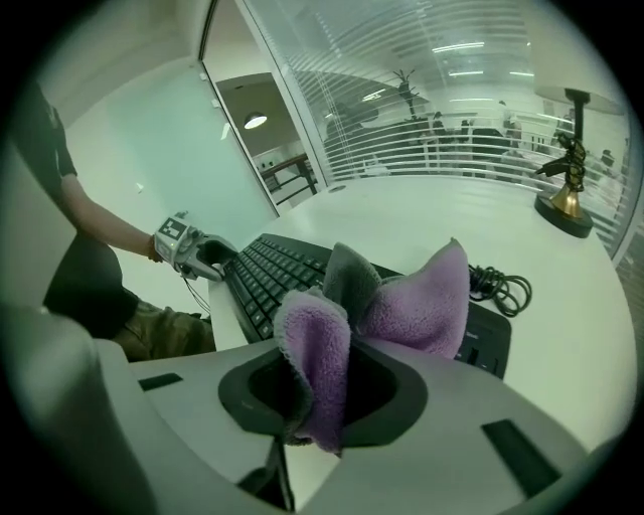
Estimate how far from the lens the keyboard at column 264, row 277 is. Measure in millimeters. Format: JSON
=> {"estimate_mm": 228}
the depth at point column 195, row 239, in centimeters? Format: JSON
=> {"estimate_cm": 29.3}
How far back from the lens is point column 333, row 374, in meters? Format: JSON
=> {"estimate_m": 0.077}
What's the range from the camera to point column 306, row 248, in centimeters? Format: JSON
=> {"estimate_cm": 24.2}
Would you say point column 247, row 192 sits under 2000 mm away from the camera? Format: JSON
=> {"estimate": true}
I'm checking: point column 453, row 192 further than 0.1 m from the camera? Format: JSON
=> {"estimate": true}
